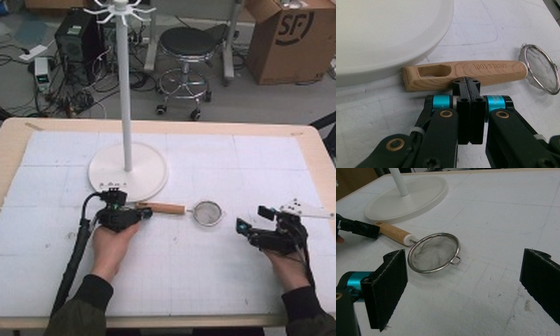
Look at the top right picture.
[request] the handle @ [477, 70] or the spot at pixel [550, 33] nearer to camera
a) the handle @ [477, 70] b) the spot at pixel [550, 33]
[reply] a) the handle @ [477, 70]
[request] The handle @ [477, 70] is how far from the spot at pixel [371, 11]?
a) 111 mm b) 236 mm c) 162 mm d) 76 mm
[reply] d) 76 mm
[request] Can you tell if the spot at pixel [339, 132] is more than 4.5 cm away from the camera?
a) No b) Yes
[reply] b) Yes
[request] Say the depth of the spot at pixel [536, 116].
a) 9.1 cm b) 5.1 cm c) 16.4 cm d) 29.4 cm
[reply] c) 16.4 cm
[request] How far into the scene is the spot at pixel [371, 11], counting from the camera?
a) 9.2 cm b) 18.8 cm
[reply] a) 9.2 cm
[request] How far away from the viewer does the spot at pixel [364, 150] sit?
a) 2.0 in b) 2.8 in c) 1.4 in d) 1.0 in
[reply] b) 2.8 in
